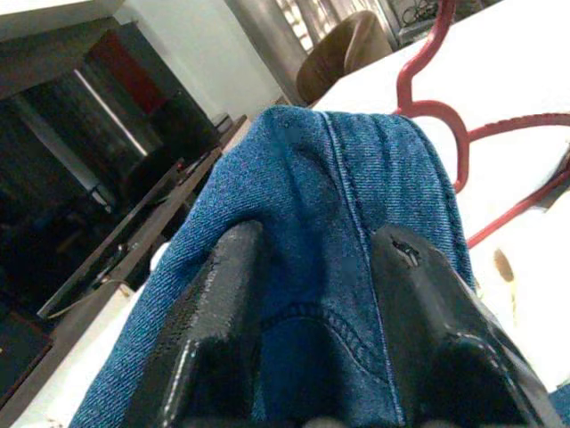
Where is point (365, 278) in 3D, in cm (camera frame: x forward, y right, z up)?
(11.5, 2.5, -2.0)

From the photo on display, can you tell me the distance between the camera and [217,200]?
0.101m

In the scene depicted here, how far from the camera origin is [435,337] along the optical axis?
0.061m

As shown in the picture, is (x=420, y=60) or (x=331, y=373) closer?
(x=331, y=373)

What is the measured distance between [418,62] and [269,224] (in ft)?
0.355

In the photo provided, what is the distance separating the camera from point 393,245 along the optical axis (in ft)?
0.290

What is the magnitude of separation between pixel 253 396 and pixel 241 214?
48 millimetres

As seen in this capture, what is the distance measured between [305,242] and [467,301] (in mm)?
55

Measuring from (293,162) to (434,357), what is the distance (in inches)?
2.72

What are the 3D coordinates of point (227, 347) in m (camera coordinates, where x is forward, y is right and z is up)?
(0.059, -0.010, -0.022)

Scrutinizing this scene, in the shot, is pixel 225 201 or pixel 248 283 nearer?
pixel 248 283

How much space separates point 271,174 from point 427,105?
10.7 cm

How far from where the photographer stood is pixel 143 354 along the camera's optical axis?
0.288 feet

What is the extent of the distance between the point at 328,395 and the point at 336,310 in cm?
2.6

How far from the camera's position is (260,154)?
0.356 ft

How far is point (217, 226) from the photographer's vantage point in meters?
0.098

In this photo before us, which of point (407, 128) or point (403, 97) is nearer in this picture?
point (407, 128)

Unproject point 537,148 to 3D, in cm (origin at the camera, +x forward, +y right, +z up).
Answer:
(29.3, 20.4, 5.5)

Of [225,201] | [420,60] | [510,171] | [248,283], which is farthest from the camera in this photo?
[510,171]

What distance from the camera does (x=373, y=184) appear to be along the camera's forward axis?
115mm

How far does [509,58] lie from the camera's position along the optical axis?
1.566ft

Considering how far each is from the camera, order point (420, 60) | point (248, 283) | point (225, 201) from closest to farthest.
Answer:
point (248, 283) → point (225, 201) → point (420, 60)

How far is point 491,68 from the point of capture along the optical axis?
1.610ft
